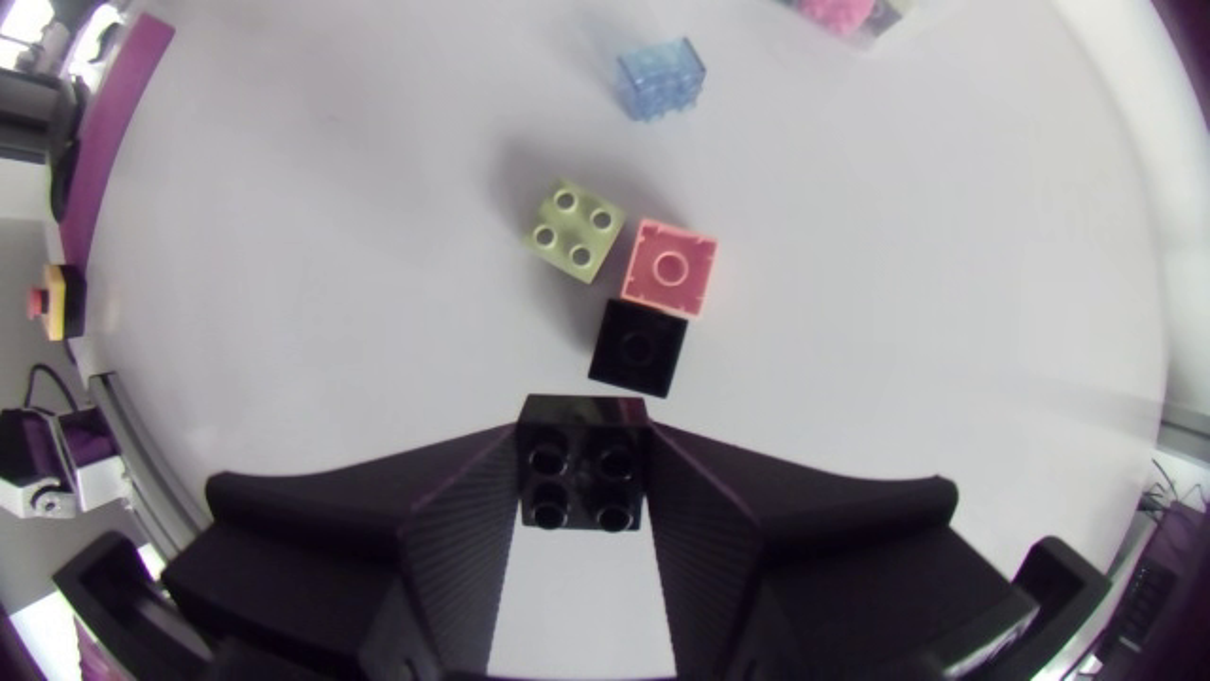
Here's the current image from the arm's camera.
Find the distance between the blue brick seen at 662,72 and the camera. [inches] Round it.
Maybe 6 inches.
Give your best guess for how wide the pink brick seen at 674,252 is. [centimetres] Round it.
It measures about 3 centimetres.
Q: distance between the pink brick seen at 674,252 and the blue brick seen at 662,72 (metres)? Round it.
About 0.07 metres apart.
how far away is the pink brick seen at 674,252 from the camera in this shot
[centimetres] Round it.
16 centimetres from the camera.
